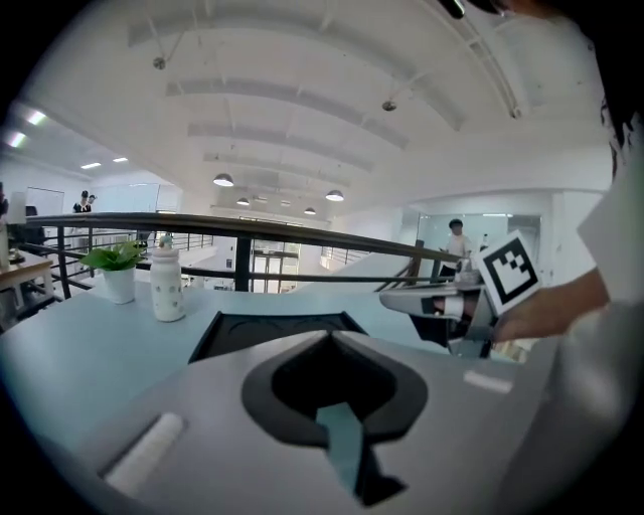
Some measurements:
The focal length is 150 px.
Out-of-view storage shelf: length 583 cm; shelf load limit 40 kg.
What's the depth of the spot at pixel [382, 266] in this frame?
2.49 m.
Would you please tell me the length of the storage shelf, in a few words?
583 cm
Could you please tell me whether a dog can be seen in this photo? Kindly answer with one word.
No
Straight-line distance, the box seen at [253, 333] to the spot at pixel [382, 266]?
2.53 m.
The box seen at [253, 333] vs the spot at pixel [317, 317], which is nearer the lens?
The box seen at [253, 333].
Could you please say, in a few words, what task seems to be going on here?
Tabletop manipulation with hand-held grippers
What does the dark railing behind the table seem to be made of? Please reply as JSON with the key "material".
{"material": "metal"}
